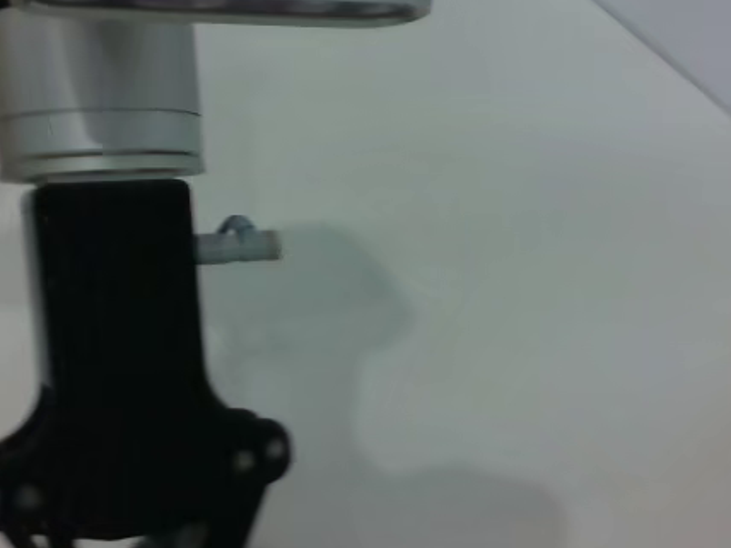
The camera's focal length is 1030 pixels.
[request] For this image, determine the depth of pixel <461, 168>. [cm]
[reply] about 57.2 cm
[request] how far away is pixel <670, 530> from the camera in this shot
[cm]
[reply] about 39.3 cm
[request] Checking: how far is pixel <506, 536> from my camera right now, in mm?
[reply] about 383 mm
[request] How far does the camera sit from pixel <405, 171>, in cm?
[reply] about 56.5 cm
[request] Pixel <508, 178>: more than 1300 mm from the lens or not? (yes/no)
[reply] no
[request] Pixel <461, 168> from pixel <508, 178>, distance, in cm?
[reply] about 2.6 cm
